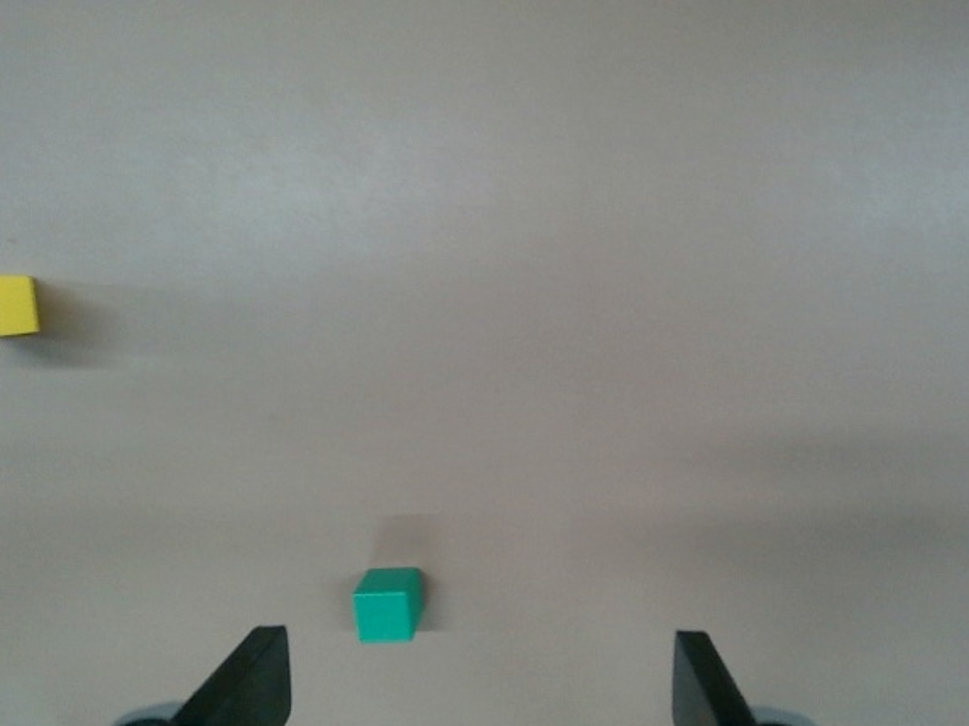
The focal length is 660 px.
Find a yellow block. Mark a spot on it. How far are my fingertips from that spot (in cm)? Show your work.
Where the fingertips would meet: at (488, 647), depth ≈ 16.4 cm
Yellow block: at (10, 295), depth ≈ 56.0 cm
Forward = object depth − fingertip depth = 56.0 − 16.4 = 39.6 cm
Right of the fingertips ≈ -44.0 cm
Down from the fingertips ≈ -15.8 cm
Total distance = √(forward² + right² + down²) = √(39.6² + (-44.0)² + (-15.8)²) = 61.3 cm
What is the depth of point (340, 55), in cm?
53.4
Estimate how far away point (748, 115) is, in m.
0.531
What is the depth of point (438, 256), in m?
0.563
